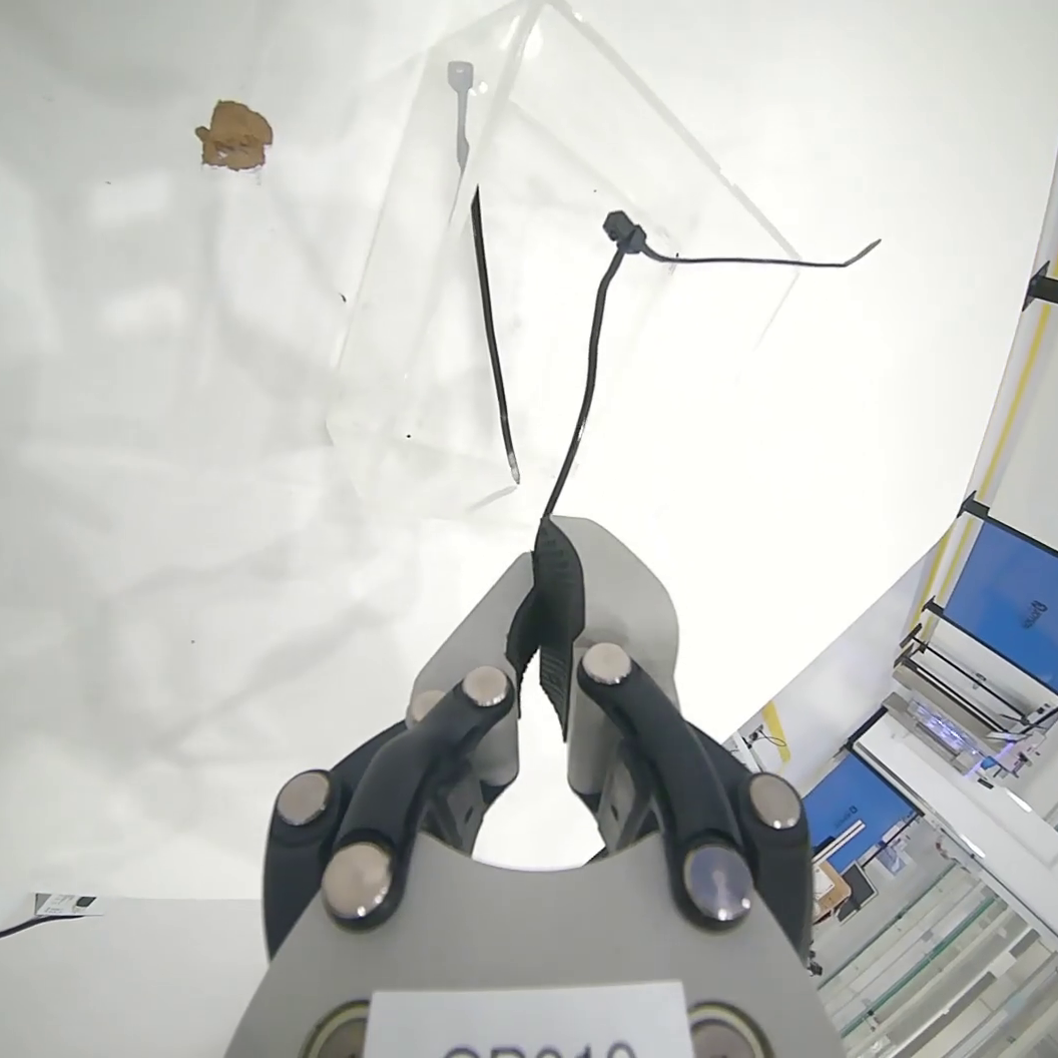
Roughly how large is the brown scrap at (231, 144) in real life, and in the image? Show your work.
Physical size ≈ 1.3 cm
Edge pixels: (227, 169), (240, 103)
Size in pixels = sqrt((240 - 227)^2 + (169 - 103)^2) = 67 px
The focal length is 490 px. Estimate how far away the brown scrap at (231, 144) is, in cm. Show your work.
Depth = focal length * physical size / size in pixels = 490 * 1.3 / 67 = 9.5 cm
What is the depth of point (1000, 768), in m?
3.63
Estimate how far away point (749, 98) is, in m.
0.14
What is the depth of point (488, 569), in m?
0.20
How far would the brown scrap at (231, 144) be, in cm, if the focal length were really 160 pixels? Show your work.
Depth = focal length * physical size / size in pixels = 160 * 1.3 / 67 = 3.1 cm
